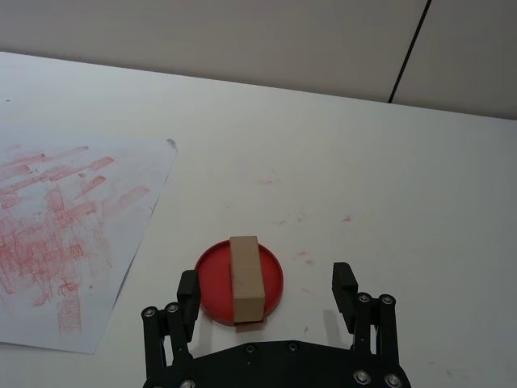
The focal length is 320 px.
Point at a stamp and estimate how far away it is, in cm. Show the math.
Location: (244, 276)
Edge pixels: (245, 236), (250, 322)
Size in pixels = √((250 − 245)² + (322 − 236)²) = 86 px
Actual size ≈ 5.6 cm
Distance = focal length × actual size / size in pixels = 320 × 5.6 / 86 = 20.8 cm
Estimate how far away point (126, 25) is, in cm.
40.3
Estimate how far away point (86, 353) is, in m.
0.198
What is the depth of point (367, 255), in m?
0.262
